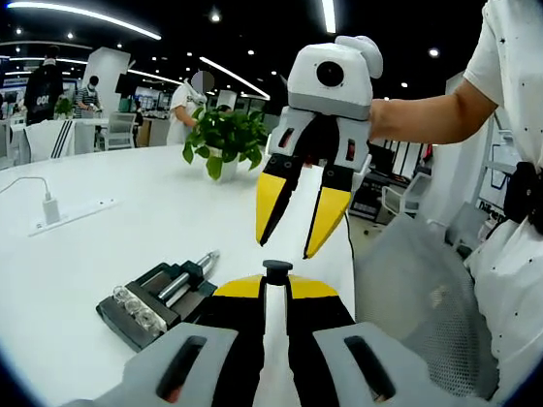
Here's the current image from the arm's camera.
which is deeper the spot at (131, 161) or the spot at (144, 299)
the spot at (131, 161)
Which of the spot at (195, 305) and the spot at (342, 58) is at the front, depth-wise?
the spot at (342, 58)
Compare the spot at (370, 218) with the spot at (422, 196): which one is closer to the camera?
the spot at (422, 196)
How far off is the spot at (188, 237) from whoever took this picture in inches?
15.4 in
